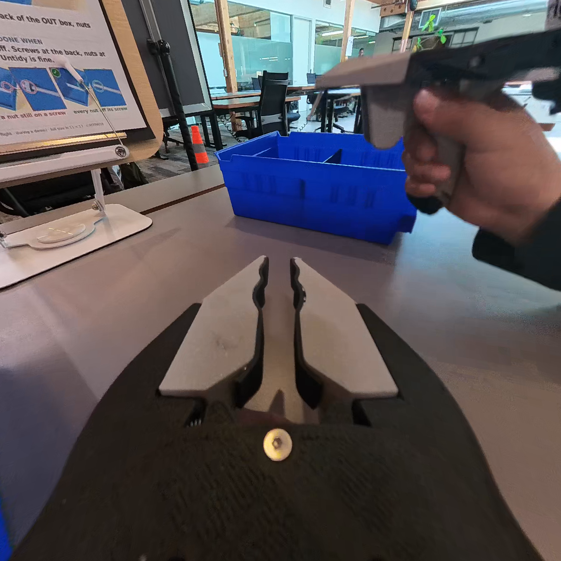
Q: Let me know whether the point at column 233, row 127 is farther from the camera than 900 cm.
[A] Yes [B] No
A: [B]
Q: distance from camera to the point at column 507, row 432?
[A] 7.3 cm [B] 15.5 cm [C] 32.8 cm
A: [B]
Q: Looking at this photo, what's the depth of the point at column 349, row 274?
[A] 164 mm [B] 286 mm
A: [B]
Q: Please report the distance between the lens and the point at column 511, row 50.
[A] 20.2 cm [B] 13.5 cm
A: [B]
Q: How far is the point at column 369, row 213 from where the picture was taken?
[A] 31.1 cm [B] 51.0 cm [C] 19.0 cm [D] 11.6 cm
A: [A]
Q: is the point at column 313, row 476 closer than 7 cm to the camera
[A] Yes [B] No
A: [A]
